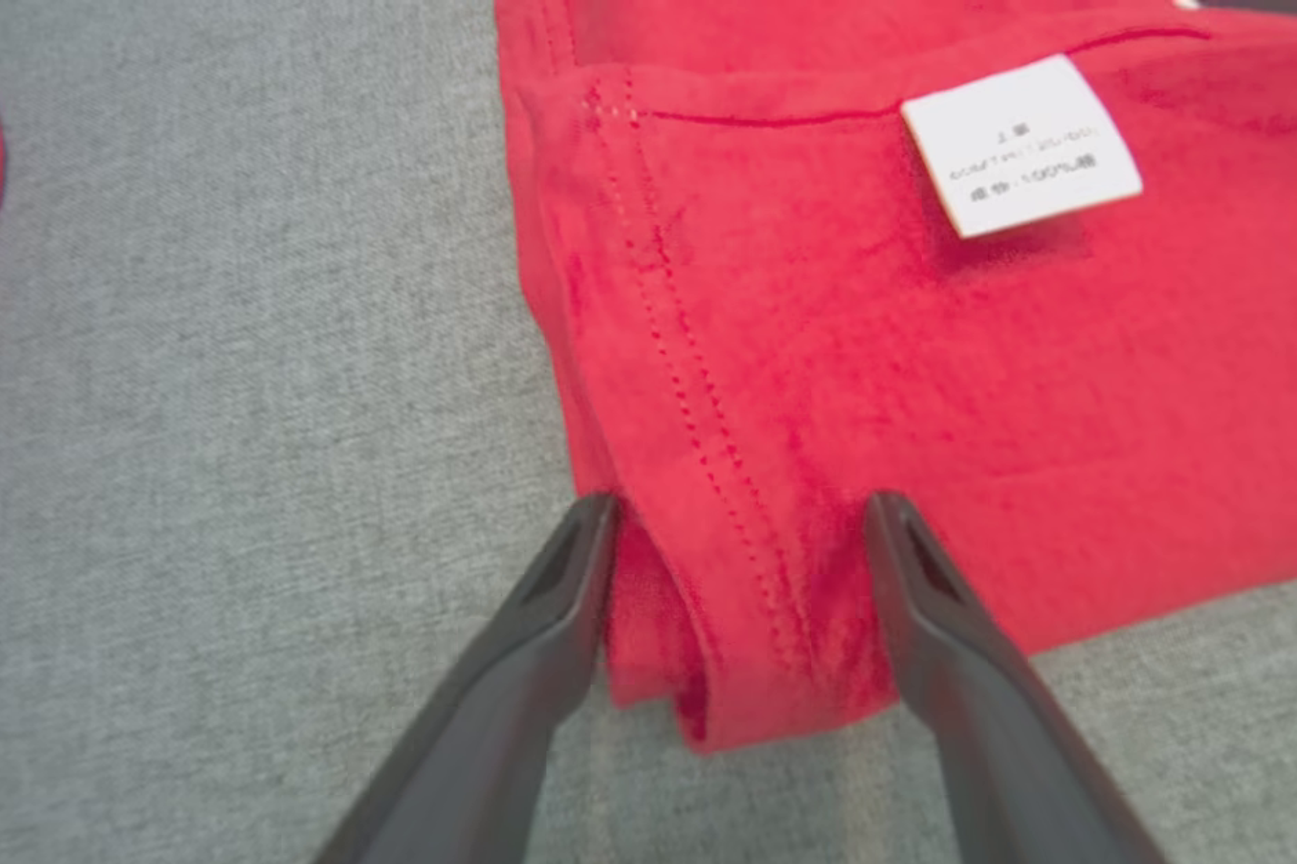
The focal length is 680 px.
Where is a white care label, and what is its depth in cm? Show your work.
Position in the image: (1014, 133)
Edge pixels: (932, 174), (1110, 120)
Size in the image = sqrt((1110 - 932)^2 + (174 - 120)^2) = 186 px
Actual size: about 2.7 cm
Distance from the camera = focal length * actual size / size in the image = 680 * 2.7 / 186 = 9.9 cm
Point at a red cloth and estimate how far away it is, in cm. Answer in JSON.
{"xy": [1185, 388], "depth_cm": 10.8}
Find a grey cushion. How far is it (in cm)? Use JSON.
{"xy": [204, 474], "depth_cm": 11.4}
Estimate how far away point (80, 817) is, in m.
0.10
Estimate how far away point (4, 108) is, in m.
0.14
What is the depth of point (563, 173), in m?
0.11
